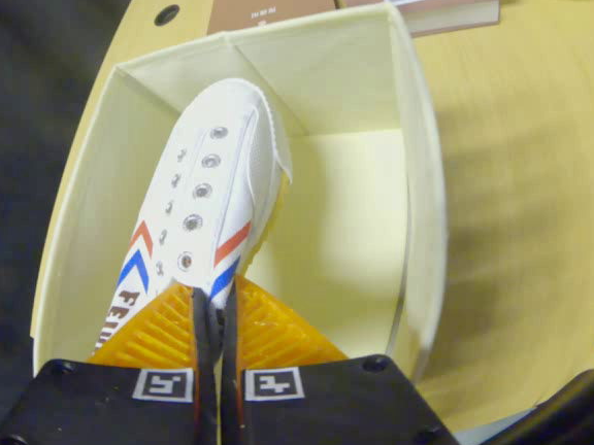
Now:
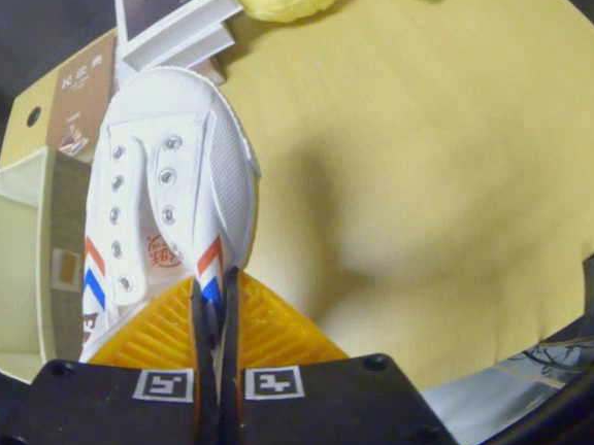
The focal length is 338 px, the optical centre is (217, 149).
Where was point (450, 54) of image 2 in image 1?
out of view
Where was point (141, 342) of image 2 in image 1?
on the gripper
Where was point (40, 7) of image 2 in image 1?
out of view
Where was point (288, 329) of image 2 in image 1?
on the gripper
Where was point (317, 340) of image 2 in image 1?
on the gripper
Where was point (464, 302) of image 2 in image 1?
out of view
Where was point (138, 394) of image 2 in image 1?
on the gripper
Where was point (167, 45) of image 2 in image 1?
out of view
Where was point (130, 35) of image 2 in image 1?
out of view
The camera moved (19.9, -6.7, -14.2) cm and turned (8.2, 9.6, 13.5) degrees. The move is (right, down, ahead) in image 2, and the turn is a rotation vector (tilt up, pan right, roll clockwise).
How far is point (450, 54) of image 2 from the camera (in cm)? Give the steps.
In image 1: out of view, so can't triangulate
Depth ~ 31.1 cm
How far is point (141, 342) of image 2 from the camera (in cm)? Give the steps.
In image 1: it moves with the camera, so can't triangulate
Depth ~ 8.8 cm
